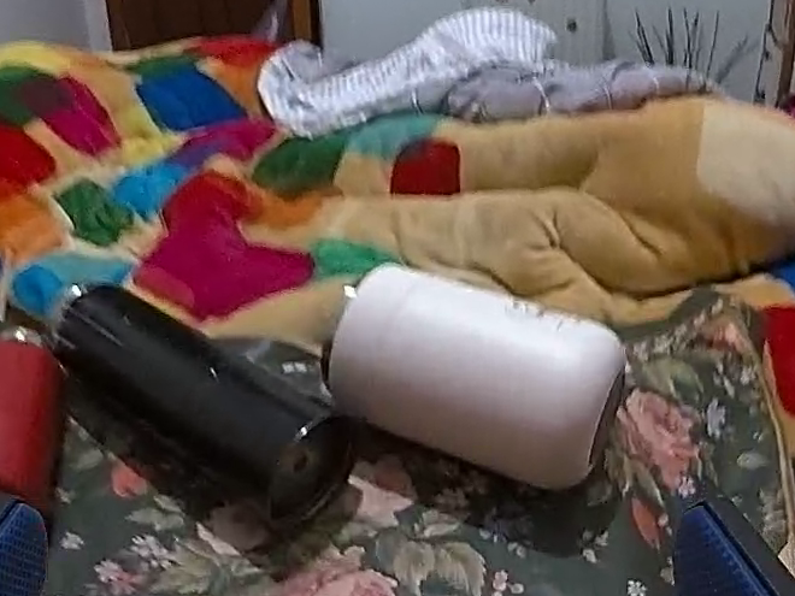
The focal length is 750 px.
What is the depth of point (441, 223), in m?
0.738
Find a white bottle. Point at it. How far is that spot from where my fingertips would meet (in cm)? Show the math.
Where the fingertips would meet: at (357, 503), depth ≈ 12.9 cm
White bottle: at (506, 384), depth ≈ 32.7 cm
Ahead = object depth - fingertip depth = 32.7 - 12.9 = 19.8 cm
Right of the fingertips ≈ 6.8 cm
Down from the fingertips ≈ 0.2 cm
Total distance = √(ahead² + right² + down²) = √(19.8² + 6.8² + 0.2²) = 20.9 cm
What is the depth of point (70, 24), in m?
2.669
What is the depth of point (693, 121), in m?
0.665
